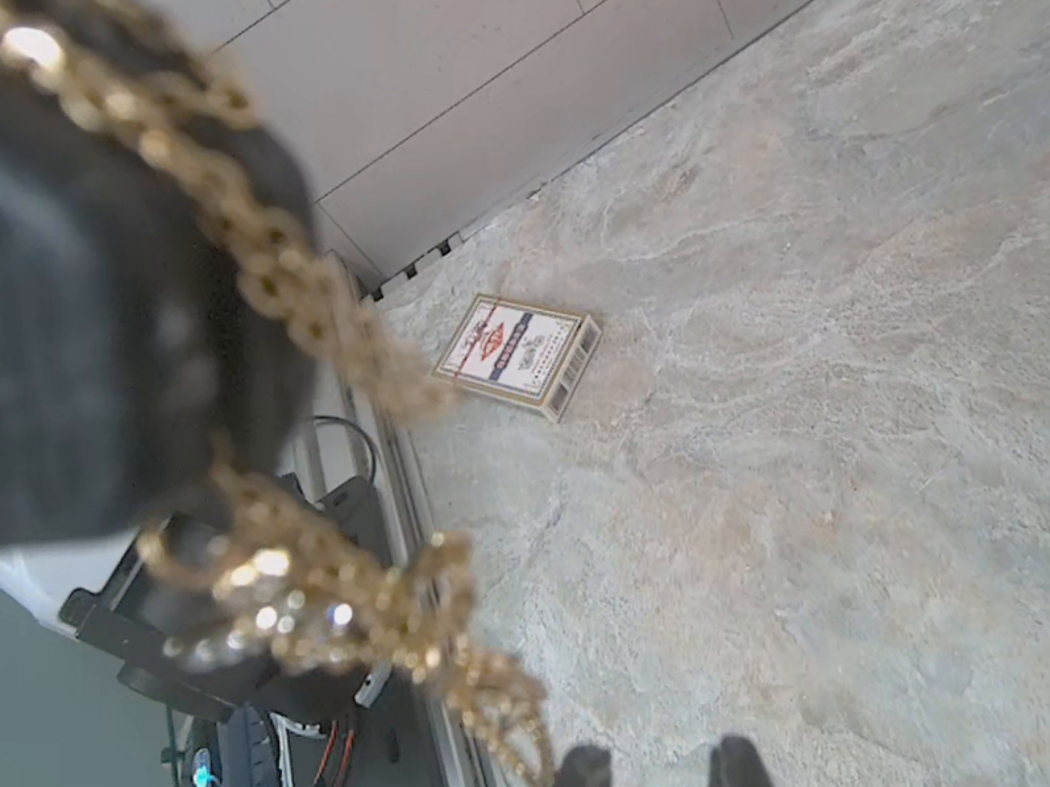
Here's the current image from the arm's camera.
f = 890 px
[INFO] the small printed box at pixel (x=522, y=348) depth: 0.53 m.
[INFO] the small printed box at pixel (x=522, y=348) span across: 0.06 m.
